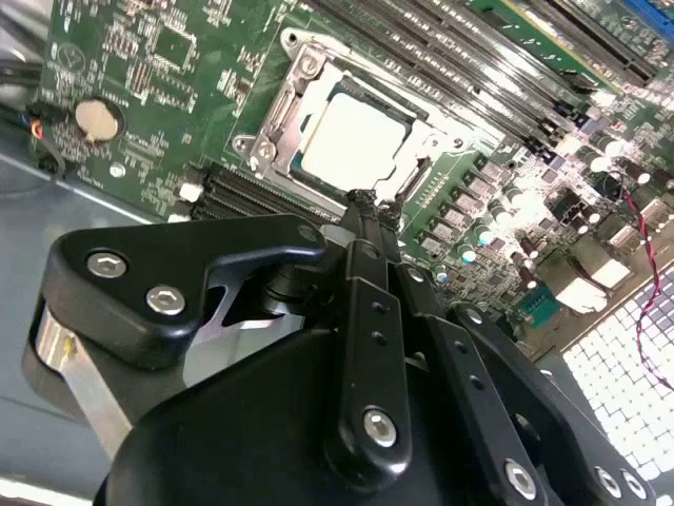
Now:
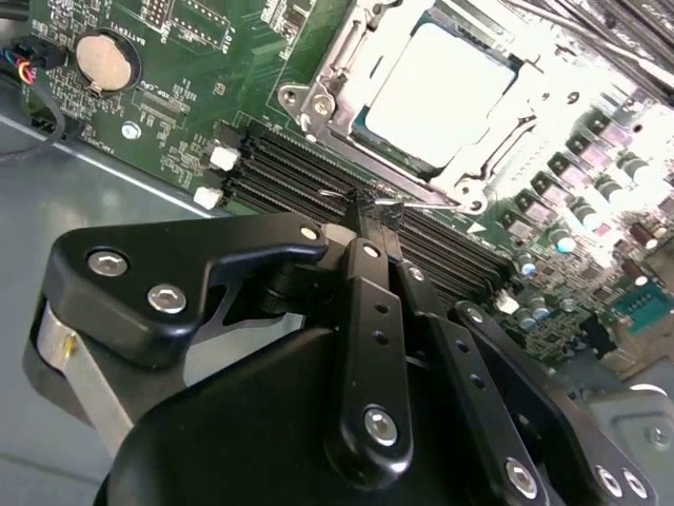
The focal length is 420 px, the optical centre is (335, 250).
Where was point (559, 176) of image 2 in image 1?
[455, 202]
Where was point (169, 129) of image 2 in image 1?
[147, 169]
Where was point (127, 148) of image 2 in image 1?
[114, 184]
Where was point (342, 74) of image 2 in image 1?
[280, 128]
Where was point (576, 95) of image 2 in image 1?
[460, 141]
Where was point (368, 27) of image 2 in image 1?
[296, 94]
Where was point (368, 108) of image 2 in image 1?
[301, 153]
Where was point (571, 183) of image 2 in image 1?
[466, 208]
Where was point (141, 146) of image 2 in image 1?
[125, 182]
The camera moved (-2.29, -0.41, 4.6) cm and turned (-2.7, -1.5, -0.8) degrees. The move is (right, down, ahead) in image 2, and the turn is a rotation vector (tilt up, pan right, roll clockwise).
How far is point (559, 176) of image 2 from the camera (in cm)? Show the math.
In image 1: (455, 202)
Lens distortion: small
Corrected for the turn = (455, 202) rotated by (2.7, 1.5, 0.8) degrees = (469, 183)
Disparity in x = 469 - 559 = -90 px
Pixels from centre = 469 - 335 = 134 px
Depth = (focal length · move right - pixels from centre · move ahead) / disparity = (420 · (-2.29) - 134 · 4.6) / (-90) = (-961.8 - 616.4) / (-90) = -1578.2 / (-90) = 17.5 cm
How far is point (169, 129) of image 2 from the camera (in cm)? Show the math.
In image 1: (147, 169)
Lens distortion: small
Corrected for the turn = (147, 169) rotated by (2.7, 1.5, 0.8) degrees = (159, 147)
Disparity in y = 147 - 129 = 18 px
Pixels from centre = 147 - 250 = -103 px
Depth = (focal length · move down - pixels from centre · move ahead) / disparity = (420 · (-0.41) - (-103) · 4.6) / 18 = (-172.2 - (-473.8)) / 18 = 301.6 / 18 = 16.8 cm
